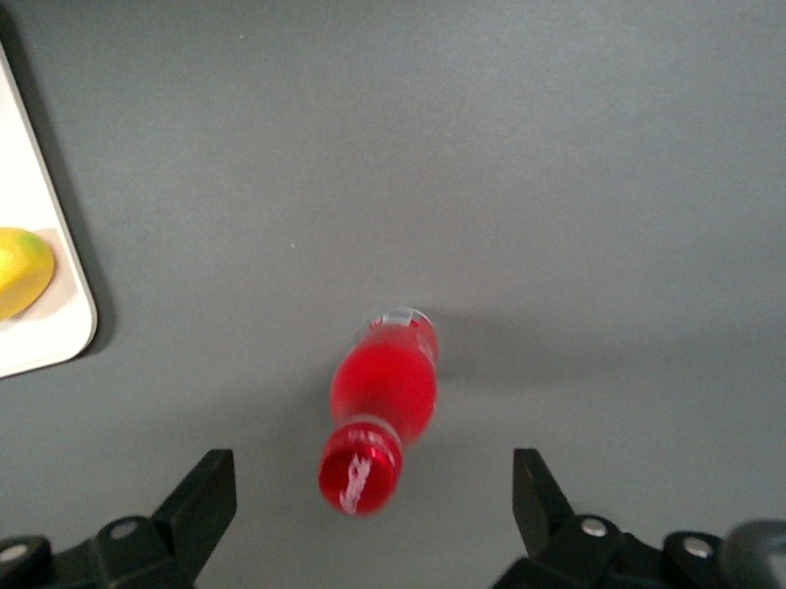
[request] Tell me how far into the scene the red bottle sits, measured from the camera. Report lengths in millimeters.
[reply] 198 mm
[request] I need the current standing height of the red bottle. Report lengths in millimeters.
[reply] 175 mm
